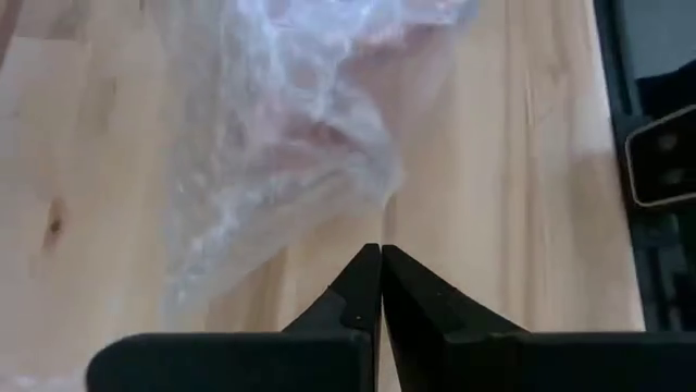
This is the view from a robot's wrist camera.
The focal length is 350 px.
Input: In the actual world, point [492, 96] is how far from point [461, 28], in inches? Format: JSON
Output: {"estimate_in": 2.0}
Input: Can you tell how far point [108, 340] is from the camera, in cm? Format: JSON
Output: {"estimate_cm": 16.8}
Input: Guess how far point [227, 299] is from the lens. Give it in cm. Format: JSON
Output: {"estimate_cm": 17.6}
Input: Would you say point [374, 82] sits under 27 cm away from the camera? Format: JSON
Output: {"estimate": true}
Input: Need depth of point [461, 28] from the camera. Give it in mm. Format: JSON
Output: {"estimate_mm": 225}
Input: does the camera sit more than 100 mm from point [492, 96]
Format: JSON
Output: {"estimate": true}
